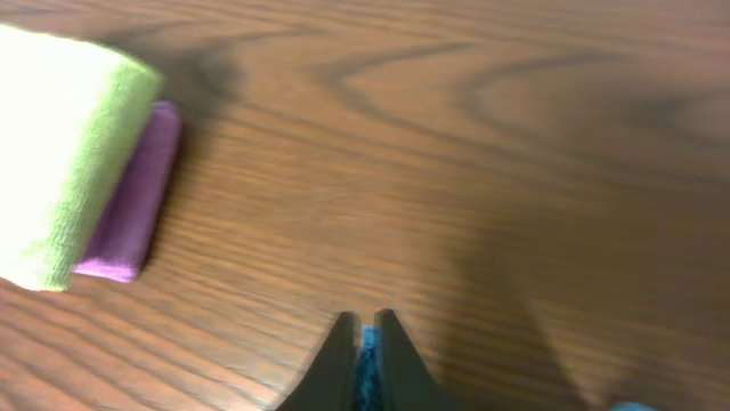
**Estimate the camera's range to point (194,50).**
I'd say 11.0 inches.

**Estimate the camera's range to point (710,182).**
I'd say 7.7 inches.

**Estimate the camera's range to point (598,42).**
I'd say 9.1 inches.

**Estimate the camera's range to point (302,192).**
I'd say 9.0 inches.

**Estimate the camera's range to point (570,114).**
I'd say 8.6 inches.

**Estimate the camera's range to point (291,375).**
I'd say 7.8 inches.

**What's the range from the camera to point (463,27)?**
It's 9.8 inches away.

